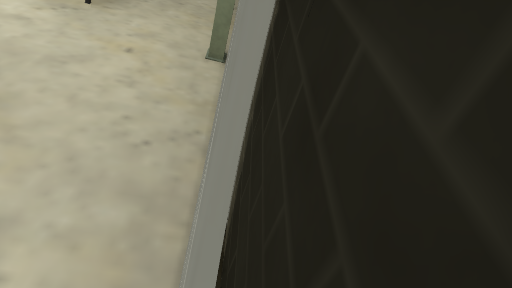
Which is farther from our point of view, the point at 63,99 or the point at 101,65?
the point at 101,65

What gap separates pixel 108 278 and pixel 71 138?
3.397ft

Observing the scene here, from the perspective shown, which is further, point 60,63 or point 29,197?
point 60,63

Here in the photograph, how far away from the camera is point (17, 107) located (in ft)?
7.073

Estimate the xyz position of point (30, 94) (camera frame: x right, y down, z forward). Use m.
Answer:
(-1.637, -0.359, 2.289)

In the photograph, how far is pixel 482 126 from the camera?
0.243 metres

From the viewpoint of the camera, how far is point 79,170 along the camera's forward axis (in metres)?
1.887

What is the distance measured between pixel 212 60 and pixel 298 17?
8.337 ft

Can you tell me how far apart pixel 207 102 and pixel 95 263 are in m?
1.633

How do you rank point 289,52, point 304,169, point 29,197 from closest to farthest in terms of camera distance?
point 304,169 < point 289,52 < point 29,197

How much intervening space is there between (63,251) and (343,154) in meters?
1.551

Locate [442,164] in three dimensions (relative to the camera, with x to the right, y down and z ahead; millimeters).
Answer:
(163, 18, 276)

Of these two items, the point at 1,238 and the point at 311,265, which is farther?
the point at 1,238

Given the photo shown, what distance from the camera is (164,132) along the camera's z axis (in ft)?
7.690

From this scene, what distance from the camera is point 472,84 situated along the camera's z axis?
0.859 ft

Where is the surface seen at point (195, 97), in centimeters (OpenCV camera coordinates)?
(-53.9, -41.4, 280.9)

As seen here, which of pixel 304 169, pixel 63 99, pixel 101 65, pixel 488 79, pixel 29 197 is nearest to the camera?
pixel 488 79

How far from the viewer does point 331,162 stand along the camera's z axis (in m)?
0.519

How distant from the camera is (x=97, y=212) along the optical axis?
1707 millimetres

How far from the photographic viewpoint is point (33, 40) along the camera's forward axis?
284.8 centimetres

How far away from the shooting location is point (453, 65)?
11.34 inches

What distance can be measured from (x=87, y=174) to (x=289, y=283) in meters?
1.672

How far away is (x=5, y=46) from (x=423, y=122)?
337.7 centimetres
